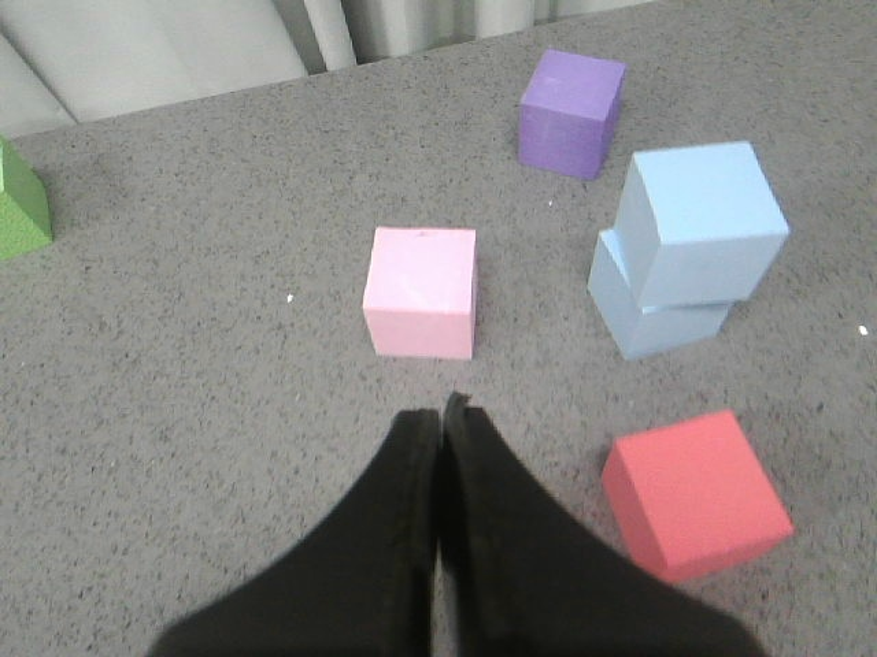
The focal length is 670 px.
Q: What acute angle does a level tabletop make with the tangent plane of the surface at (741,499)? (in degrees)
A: Roughly 0 degrees.
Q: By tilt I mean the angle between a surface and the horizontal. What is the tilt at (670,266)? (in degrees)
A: Roughly 88 degrees.
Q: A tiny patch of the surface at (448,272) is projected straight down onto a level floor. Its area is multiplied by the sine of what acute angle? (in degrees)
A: Roughly 89 degrees.
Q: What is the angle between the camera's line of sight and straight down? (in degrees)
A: Roughly 30 degrees.
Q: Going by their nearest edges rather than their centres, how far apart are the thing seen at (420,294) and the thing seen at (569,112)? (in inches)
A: Roughly 4.4 in.
